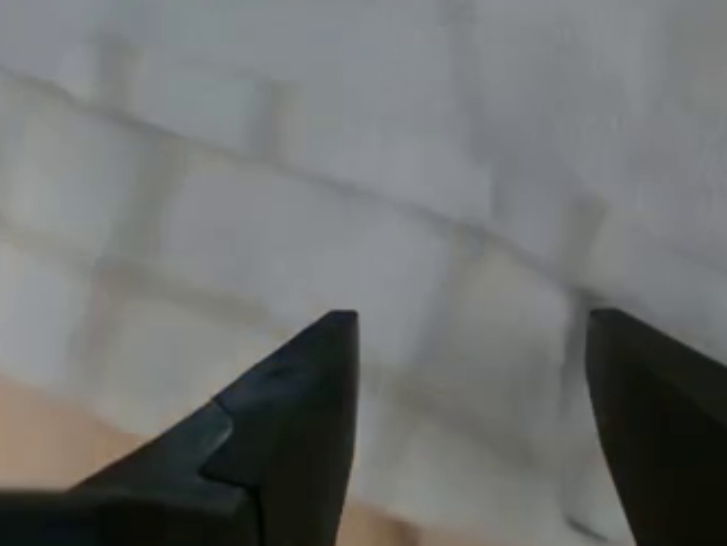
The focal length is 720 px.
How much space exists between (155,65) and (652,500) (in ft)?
0.341

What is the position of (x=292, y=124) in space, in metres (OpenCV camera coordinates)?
(-0.012, -0.026, 0.126)

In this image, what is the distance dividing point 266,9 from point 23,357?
0.084m

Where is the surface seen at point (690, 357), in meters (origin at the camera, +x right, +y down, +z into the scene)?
(0.040, 0.010, 0.085)

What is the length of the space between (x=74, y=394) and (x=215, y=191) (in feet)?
0.176

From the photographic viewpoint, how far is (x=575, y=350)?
0.124 m

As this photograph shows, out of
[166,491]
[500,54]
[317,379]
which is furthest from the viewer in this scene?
[500,54]

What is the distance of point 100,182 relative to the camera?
0.135 metres

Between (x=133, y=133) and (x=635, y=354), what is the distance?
0.094 metres

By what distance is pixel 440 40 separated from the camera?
0.383ft

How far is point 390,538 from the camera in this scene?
0.515ft

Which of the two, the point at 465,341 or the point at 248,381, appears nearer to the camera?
the point at 248,381

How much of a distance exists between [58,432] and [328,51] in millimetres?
96

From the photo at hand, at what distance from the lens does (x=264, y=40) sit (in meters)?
0.123

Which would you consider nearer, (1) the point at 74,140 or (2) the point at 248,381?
(2) the point at 248,381

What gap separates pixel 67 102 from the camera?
0.428ft

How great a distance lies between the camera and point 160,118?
12.9cm

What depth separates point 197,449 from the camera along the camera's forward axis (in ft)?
0.218

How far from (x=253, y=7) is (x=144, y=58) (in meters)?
0.022

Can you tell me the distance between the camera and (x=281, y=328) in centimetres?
13.7

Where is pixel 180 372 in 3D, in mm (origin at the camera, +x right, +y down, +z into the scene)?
(-36, 19, 145)

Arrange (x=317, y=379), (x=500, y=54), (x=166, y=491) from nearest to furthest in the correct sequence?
1. (x=166, y=491)
2. (x=317, y=379)
3. (x=500, y=54)
